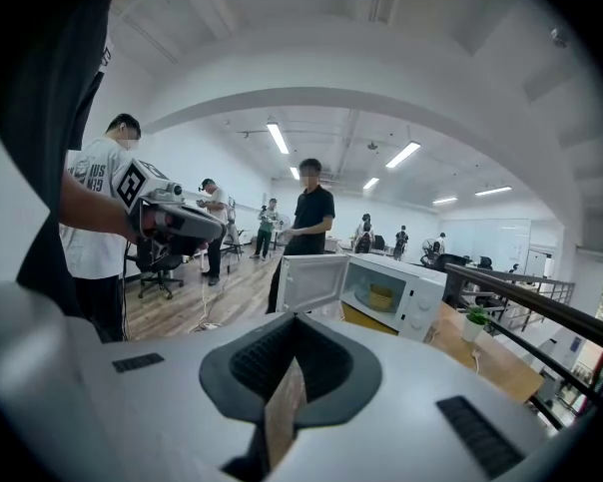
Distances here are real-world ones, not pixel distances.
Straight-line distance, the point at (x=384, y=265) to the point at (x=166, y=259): two thousand four hundred seventy-three millimetres.
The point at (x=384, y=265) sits five hundred ninety-two millimetres from the camera.
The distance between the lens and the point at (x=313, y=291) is six hundred thirty-six millimetres.
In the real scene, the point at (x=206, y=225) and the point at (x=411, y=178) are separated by six thousand four hundred seventy-nine millimetres, point to point.
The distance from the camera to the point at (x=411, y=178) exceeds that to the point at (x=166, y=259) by two thousand nine hundred nineteen millimetres.
